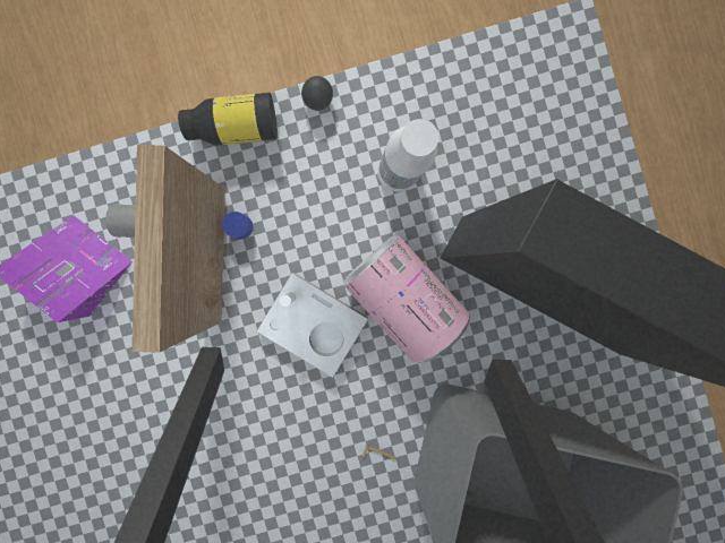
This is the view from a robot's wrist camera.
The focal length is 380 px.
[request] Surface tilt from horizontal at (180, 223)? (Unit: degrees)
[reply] about 90 deg
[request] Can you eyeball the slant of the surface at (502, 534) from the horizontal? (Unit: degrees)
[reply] about 90 deg
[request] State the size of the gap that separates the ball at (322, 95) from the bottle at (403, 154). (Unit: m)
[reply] about 0.078 m
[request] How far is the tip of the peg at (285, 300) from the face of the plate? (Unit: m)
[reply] about 0.045 m
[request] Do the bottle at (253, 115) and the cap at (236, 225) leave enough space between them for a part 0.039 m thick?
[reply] yep
